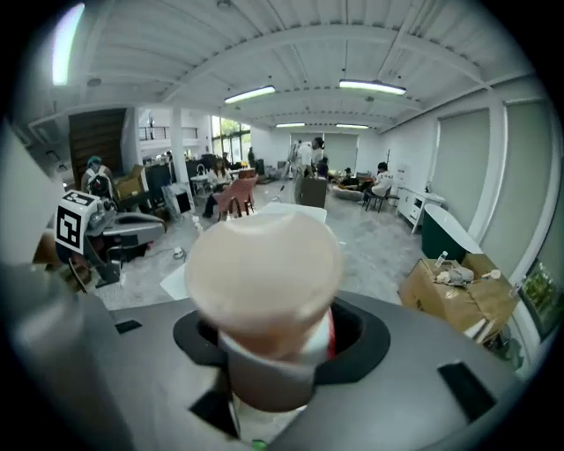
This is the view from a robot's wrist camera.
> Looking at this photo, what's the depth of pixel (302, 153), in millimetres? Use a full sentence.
From where the picture was taken, pixel (302, 153) is about 2472 millimetres away.
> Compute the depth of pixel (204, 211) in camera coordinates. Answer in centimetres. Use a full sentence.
Looking through the camera, pixel (204, 211) is about 286.4 centimetres away.
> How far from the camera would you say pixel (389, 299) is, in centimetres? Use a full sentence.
Relative to the camera, pixel (389, 299) sits at a depth of 102.5 centimetres.
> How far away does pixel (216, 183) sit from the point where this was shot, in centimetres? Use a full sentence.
Pixel (216, 183) sits 277.4 centimetres from the camera.
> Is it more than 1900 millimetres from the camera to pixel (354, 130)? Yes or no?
yes
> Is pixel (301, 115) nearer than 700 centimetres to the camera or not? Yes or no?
yes
